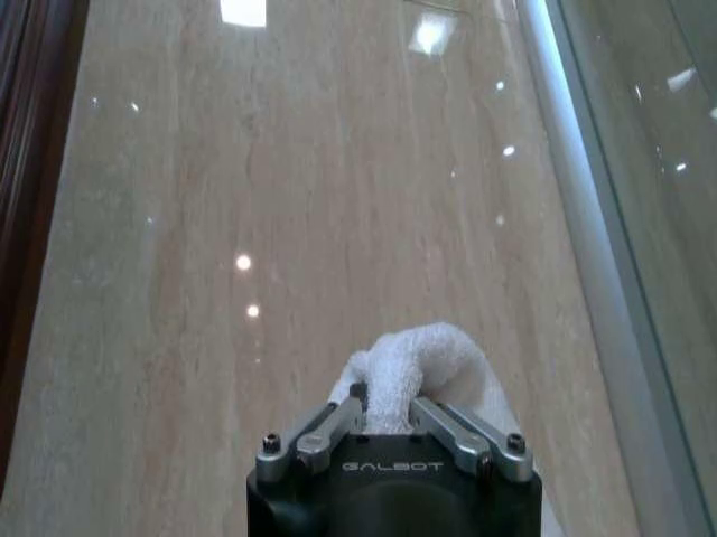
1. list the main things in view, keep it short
gripper, white towel, shiny beige surface, silver metal strip, glass panel, dark brown wood trim
2. Roughly how far is point (351, 398) from the point at (280, 224) in the actual scene?
The distance from point (351, 398) to the point at (280, 224) is 20.5cm.
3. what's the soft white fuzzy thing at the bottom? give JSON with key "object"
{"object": "towel"}
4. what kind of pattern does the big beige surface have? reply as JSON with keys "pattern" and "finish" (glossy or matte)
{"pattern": "streaked, like veined stone", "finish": "glossy"}
5. Please tell me the depth of point (520, 79) as seen from the camera.
From the viewpoint of this photo, point (520, 79) is 46.1cm away.
6. Need depth of the point at (280, 224) from the camera.
The picture puts the point at (280, 224) at a depth of 34.2cm.
